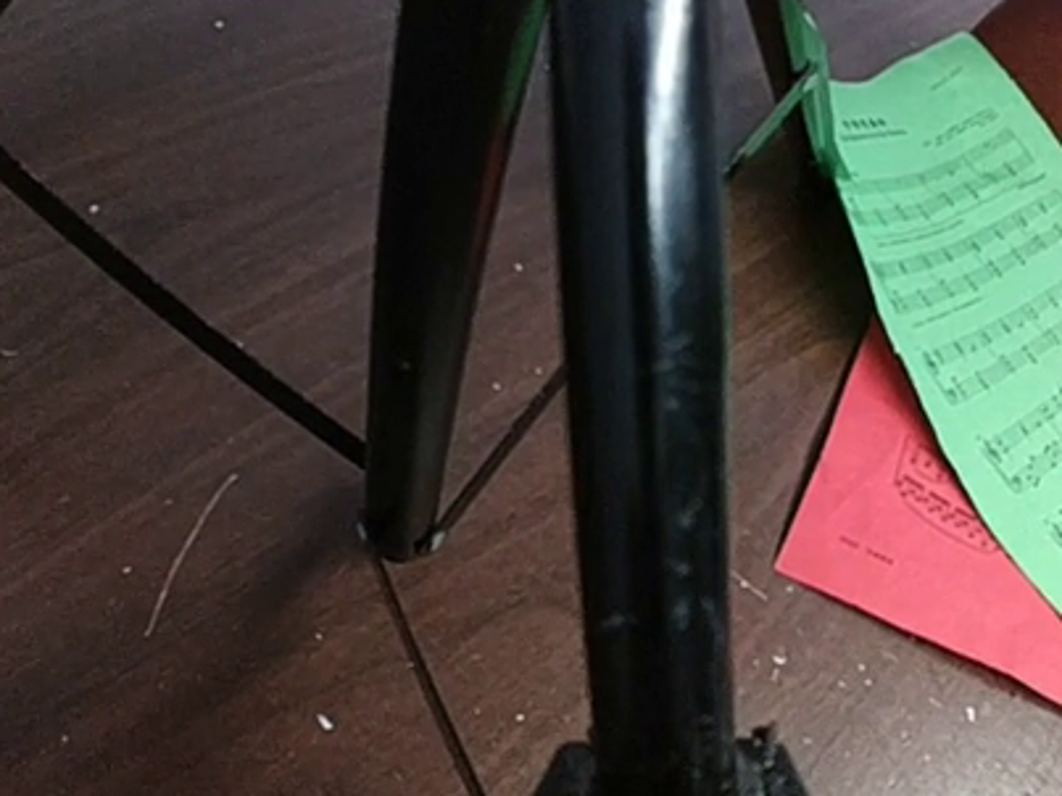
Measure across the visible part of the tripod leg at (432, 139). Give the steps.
Physical size ≈ 1.8 cm
Endpoints: (387, 133), (507, 150)
Apparent size = √((507 - 387)² + (150 - 133)²) = 121 px
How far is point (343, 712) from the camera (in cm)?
20.5
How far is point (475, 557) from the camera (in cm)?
24.5
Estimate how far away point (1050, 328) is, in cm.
37.8
